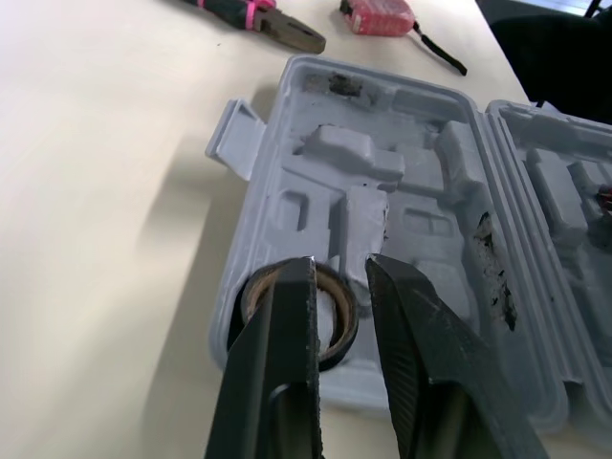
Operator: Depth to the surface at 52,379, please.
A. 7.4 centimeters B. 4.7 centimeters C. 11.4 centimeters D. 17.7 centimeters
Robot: C
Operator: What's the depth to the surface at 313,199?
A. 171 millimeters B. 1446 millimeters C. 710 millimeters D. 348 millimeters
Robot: A
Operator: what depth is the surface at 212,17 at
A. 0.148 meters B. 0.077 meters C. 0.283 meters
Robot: C
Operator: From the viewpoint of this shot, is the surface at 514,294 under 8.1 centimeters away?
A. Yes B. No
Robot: B
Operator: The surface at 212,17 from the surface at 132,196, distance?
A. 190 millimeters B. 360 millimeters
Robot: A
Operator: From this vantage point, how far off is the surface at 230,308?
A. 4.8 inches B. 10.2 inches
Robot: A
